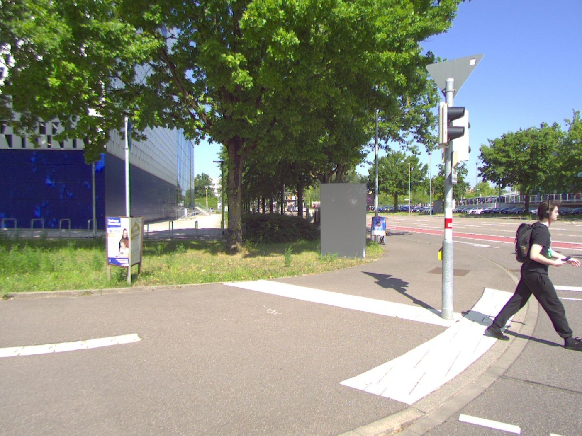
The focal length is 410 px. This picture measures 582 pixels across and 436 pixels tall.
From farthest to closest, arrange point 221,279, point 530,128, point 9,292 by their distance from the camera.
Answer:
1. point 530,128
2. point 221,279
3. point 9,292

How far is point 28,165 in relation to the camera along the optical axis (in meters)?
24.1

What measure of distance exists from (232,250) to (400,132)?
45.9ft

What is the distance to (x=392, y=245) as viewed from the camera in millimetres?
18253

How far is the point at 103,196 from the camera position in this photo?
24797 millimetres

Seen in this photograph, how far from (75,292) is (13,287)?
1189mm

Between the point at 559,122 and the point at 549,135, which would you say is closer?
the point at 549,135

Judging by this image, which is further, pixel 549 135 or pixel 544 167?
pixel 544 167

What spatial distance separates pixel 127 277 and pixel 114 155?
21.5 metres

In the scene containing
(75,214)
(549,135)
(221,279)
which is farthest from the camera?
(549,135)

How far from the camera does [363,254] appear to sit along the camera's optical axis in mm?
12794

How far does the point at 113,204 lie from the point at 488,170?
44908 mm

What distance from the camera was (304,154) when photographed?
1359 centimetres

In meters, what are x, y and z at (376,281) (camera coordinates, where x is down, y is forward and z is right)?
(1.30, 8.89, 1.83)

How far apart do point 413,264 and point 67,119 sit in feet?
35.2

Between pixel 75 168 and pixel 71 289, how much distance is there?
2060 centimetres

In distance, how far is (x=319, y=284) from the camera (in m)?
8.27

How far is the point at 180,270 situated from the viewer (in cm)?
982

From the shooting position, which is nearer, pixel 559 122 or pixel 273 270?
pixel 273 270

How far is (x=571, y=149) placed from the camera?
1750 inches

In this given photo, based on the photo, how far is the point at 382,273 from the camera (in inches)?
393

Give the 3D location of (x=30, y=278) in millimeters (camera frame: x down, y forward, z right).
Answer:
(1130, 7860, -5056)

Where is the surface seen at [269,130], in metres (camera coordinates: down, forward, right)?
(-2.64, 12.90, -0.69)
